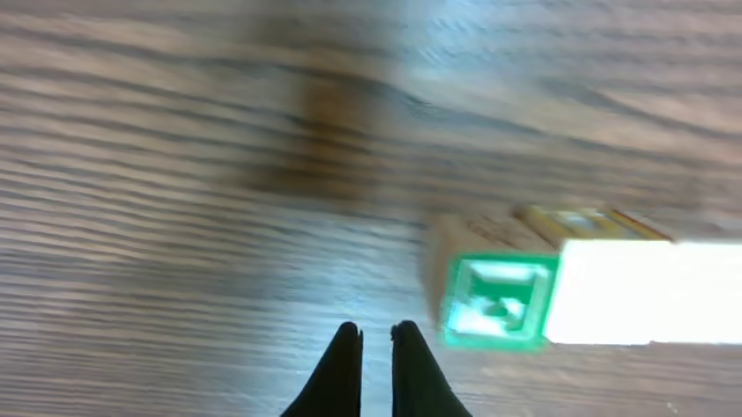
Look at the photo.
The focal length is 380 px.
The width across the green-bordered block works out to 3 cm.
